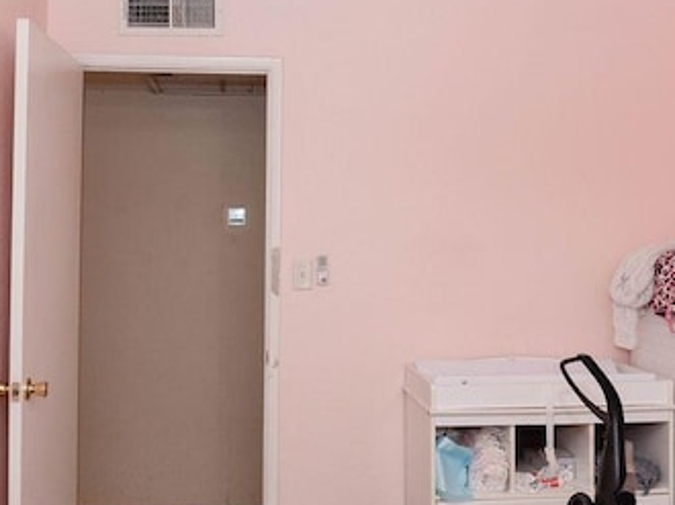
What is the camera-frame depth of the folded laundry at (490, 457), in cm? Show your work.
Opposite edges: (493, 427), (489, 495)
True size across the line of sight ~ 23.5 cm
Size in pixels = sqrt((493 - 489)**2 + (495 - 427)**2) = 68 px
Focal length ~ 1110 px
Distance = focal length * true size / size in pixels = 1110 * 23.5 / 68 = 383.6 cm
